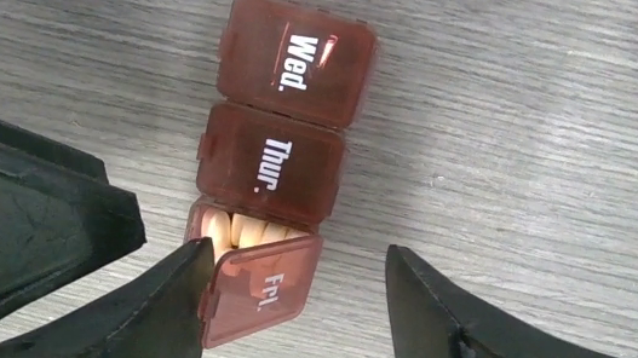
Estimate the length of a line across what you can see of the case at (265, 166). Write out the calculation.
True span ≈ 9.0 cm
Opposite edges: (218, 345), (308, 9)
Span in pixels = √((308 − 218)² + (345 − 9)²) = 348 px
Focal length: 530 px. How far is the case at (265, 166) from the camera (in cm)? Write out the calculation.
Depth = focal length × true span / span in pixels = 530 × 9.0 / 348 = 13.7 cm
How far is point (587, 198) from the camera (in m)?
0.163
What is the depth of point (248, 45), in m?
0.137
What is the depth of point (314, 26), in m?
0.134
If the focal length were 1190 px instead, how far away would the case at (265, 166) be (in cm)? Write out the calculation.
Depth = focal length × true span / span in pixels = 1190 × 9.0 / 348 = 30.8 cm
